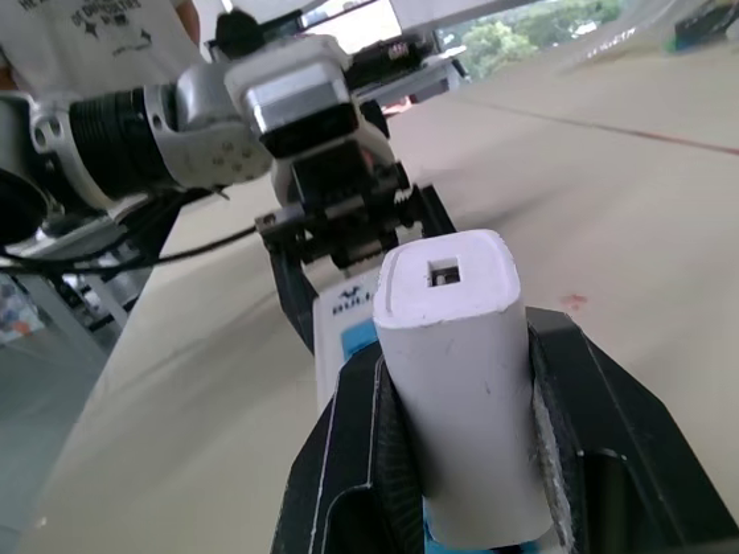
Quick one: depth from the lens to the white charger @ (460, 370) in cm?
7.3
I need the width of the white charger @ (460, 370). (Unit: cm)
1.9
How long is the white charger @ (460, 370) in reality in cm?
5.4
